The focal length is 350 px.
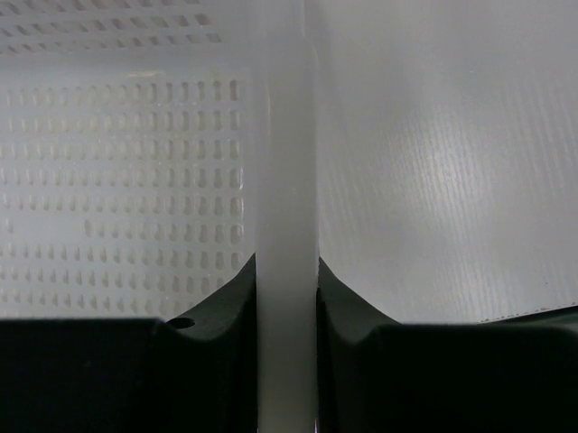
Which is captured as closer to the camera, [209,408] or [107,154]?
[209,408]

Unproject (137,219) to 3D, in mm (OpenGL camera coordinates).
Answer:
(-97, 0, -220)

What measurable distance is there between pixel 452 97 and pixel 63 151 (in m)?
0.236

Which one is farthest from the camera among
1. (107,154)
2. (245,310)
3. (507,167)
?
(107,154)

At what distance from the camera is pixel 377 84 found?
196 millimetres

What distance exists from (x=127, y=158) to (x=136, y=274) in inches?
2.89

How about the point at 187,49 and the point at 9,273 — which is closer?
the point at 187,49

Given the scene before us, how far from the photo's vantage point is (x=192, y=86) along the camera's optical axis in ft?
0.686

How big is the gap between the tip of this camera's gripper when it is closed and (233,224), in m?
0.074

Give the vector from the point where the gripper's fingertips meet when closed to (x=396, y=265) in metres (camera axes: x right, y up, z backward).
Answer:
(0.061, -0.010, -0.055)

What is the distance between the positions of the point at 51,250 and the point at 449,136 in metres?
0.255

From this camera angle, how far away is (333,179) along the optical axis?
0.204 m

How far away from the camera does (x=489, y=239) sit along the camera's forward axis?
19.6 centimetres

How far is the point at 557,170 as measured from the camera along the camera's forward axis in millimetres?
189

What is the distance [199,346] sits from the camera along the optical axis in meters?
0.051

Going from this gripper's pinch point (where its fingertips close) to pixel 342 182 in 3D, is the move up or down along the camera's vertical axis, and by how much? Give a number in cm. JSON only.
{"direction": "up", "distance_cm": 3.8}

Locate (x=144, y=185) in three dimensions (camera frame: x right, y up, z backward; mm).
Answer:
(-92, 21, -218)

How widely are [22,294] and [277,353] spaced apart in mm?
217

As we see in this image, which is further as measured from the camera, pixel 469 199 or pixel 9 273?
pixel 9 273

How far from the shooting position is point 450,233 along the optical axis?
0.650ft

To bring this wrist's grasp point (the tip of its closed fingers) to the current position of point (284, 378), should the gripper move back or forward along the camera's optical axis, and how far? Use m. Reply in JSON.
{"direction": "back", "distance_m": 0.045}

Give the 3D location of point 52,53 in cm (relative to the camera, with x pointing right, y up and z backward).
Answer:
(-14.5, 10.0, -21.1)

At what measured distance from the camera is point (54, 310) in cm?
23.1

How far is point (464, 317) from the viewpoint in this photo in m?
0.202

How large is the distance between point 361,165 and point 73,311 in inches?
8.13

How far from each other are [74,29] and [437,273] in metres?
0.246

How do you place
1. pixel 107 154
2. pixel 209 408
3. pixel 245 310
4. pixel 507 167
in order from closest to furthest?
pixel 209 408
pixel 245 310
pixel 507 167
pixel 107 154
